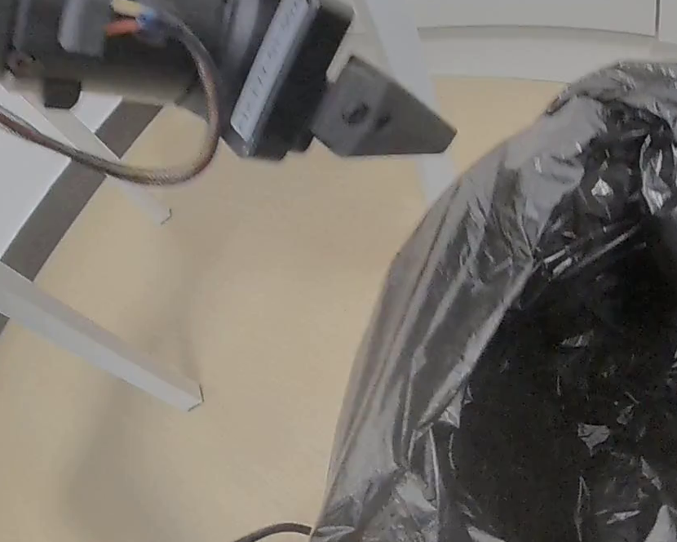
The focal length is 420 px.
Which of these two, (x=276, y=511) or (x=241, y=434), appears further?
(x=241, y=434)

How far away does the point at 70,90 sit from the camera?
0.100m

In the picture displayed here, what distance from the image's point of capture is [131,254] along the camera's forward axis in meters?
0.684

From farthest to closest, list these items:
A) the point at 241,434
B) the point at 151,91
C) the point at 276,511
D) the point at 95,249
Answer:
the point at 95,249 > the point at 241,434 > the point at 276,511 > the point at 151,91

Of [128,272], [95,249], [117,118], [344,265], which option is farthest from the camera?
[117,118]

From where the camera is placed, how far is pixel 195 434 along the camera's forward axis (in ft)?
1.381

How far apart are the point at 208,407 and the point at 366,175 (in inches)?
13.73

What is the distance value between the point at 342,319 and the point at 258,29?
1.141ft

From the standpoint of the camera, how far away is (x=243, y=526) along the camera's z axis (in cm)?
33.9

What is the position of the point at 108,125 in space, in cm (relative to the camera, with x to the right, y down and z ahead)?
(-52.4, -35.6, 89.4)

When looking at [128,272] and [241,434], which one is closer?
[241,434]

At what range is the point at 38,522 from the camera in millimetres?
448

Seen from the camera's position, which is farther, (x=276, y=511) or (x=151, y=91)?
(x=276, y=511)

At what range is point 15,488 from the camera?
1.663ft

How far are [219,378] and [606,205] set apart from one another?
0.418 m

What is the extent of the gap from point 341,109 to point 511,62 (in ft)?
1.749

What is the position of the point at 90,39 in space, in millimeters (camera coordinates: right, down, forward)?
(-59, -59, 89)

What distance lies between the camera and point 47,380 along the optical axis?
605 mm

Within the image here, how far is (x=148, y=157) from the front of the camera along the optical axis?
0.860m

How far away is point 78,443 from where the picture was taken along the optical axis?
495mm

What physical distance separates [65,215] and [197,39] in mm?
953

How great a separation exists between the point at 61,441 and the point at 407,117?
64.6 centimetres

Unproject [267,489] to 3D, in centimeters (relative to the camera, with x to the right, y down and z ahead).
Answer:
(-6.4, 20.1, 35.4)
